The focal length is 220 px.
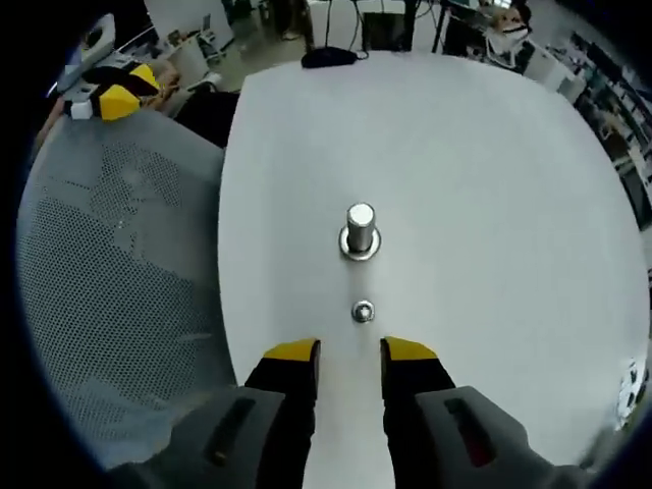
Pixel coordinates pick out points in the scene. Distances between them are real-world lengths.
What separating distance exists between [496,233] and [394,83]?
0.978ft

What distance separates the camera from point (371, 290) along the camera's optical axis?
190 millimetres

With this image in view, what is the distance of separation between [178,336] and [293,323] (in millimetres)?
145

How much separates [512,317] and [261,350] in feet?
0.860

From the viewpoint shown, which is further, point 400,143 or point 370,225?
point 400,143

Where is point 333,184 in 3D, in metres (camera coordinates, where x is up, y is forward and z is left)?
(0.065, 0.227, 0.007)

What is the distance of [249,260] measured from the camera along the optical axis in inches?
8.15

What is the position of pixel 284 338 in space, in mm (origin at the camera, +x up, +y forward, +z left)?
(-87, 181, 51)

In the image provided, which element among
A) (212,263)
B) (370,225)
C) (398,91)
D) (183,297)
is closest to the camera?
(370,225)

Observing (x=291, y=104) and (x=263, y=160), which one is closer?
(x=263, y=160)

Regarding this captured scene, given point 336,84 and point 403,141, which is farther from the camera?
point 336,84

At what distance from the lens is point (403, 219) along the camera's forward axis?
0.689 ft

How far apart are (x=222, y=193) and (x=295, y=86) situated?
0.241m

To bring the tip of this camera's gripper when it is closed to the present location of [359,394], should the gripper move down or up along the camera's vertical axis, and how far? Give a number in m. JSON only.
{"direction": "down", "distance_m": 0.080}

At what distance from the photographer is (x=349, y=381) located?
0.165 meters

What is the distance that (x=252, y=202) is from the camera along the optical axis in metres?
0.229

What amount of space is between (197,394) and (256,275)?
0.176 metres

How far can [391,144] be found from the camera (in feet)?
0.794

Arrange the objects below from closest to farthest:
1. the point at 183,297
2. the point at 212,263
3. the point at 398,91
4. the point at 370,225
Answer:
the point at 370,225 → the point at 183,297 → the point at 212,263 → the point at 398,91

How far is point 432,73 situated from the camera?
1.003 feet

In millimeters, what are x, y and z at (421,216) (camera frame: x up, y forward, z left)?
(29, 210, -83)

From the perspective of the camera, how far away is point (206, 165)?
0.810ft

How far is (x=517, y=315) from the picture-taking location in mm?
168

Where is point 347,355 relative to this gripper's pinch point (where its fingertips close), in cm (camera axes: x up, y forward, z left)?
(-4.2, 4.6, 0.5)

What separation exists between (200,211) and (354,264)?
213 mm

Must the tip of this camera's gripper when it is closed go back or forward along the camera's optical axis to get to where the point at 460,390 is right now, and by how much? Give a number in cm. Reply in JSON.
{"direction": "back", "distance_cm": 7.5}

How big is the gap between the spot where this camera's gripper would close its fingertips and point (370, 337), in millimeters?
58
